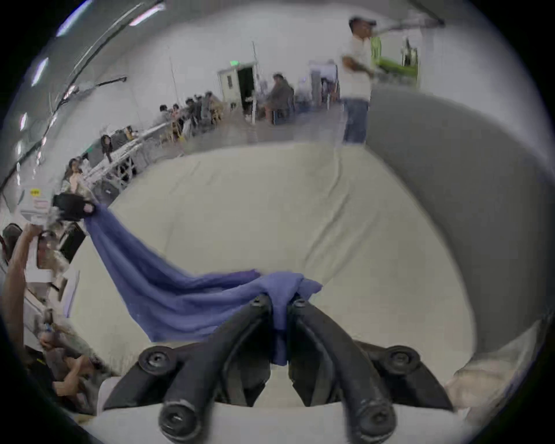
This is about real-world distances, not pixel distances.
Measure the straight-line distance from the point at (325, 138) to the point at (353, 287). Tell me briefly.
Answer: I get 3096 mm.
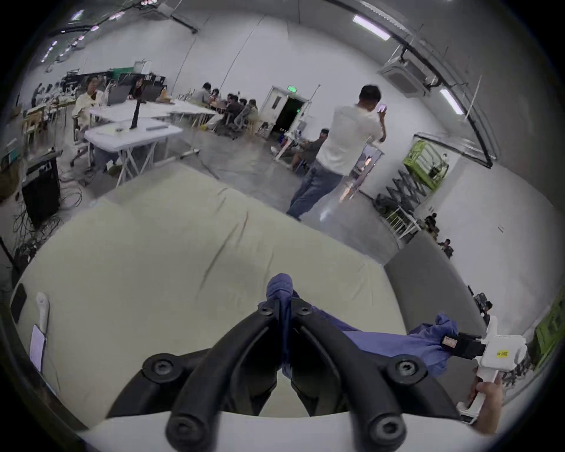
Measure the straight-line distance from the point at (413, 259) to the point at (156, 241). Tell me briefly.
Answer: I get 1613 mm.
